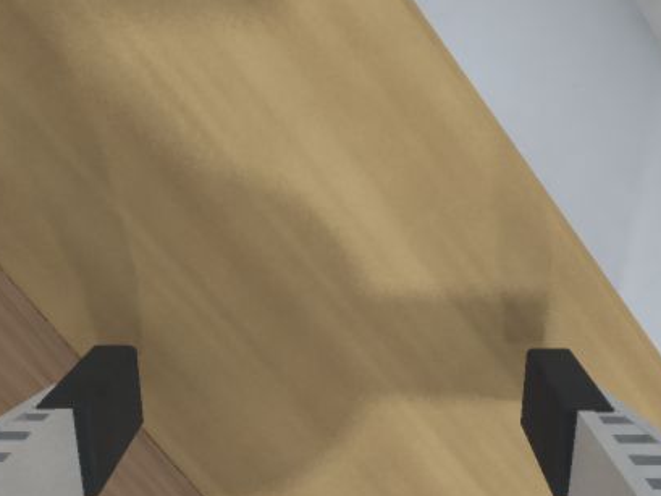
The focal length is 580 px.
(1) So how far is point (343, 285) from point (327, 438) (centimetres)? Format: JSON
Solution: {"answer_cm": 3.3}
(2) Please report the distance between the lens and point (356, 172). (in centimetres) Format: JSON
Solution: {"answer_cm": 10.4}
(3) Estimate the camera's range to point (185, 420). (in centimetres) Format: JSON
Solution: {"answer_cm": 11.9}
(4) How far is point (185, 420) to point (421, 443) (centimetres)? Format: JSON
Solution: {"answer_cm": 4.7}
